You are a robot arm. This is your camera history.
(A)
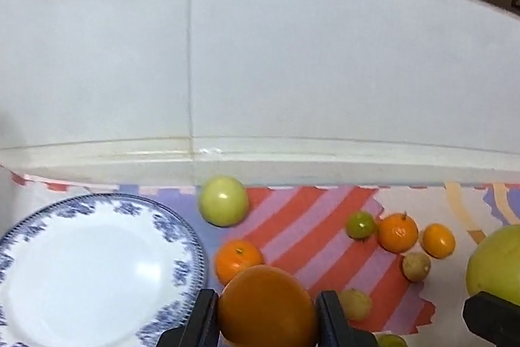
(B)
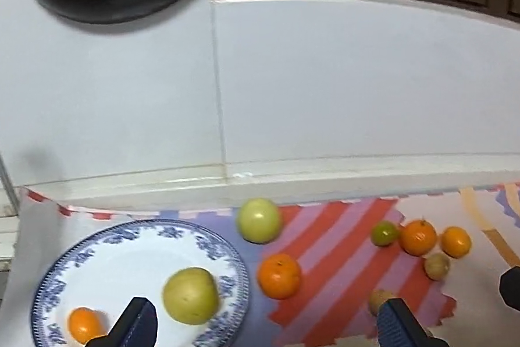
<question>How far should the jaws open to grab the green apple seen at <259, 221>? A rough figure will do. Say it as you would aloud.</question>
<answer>Five centimetres</answer>
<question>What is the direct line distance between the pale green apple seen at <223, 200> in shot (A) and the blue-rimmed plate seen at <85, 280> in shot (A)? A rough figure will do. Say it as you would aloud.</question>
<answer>Fifteen centimetres</answer>
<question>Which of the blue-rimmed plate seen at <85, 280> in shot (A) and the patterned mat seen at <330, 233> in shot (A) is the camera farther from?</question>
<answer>The patterned mat</answer>
